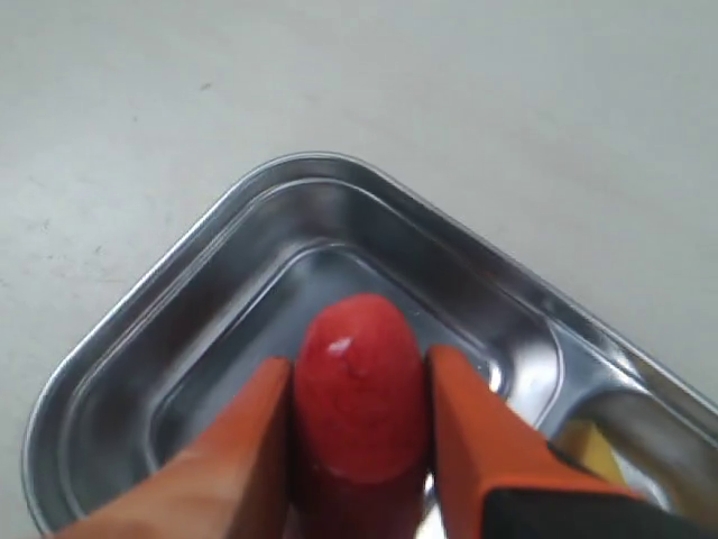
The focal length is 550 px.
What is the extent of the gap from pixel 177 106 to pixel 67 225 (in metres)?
0.076

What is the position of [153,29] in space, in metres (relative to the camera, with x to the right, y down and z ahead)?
(-0.106, -0.112, 0.290)

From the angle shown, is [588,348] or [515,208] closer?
[588,348]

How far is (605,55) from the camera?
0.282m

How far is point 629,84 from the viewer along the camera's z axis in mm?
276

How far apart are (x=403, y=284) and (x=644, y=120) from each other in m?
0.146

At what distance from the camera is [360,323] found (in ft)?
0.338

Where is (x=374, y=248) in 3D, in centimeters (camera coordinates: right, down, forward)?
(0.7, 0.1, 23.5)

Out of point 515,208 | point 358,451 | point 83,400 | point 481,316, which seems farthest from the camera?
point 515,208

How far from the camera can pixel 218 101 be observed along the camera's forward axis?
0.901ft

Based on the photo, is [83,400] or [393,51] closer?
[83,400]

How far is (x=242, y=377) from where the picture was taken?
225 mm

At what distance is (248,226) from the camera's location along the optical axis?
8.02 inches

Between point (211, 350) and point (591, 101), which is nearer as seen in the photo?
point (211, 350)

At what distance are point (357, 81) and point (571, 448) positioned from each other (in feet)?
0.625

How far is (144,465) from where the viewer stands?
21.1 cm

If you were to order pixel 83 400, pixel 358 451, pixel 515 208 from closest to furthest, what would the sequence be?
pixel 358 451 → pixel 83 400 → pixel 515 208

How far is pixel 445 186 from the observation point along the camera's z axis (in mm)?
258

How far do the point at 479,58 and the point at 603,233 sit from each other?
0.349ft

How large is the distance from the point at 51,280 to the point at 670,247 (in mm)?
272

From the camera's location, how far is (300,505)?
10.6 centimetres

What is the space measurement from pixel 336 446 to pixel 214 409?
0.441 feet

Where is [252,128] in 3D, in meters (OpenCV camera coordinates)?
(-0.051, -0.057, 0.269)
